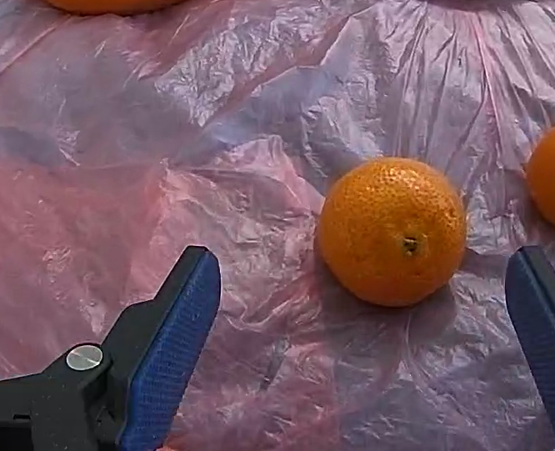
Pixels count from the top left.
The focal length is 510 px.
What distance is point (242, 339) from the camera at? [inches] Answer: 5.8
What distance is point (125, 165) from the camera at? [inches] Answer: 7.2
What distance is point (91, 104) from the camera at? [inches] Answer: 8.2
What distance is point (42, 12) from the camera at? [inches] Answer: 10.3
What distance is point (410, 118) from the camera at? [inches] Answer: 7.4
What distance is point (42, 327) from the camera at? [inches] Answer: 5.9
How far away does point (365, 438) sit from the point where this was shot? [inches] Answer: 5.1
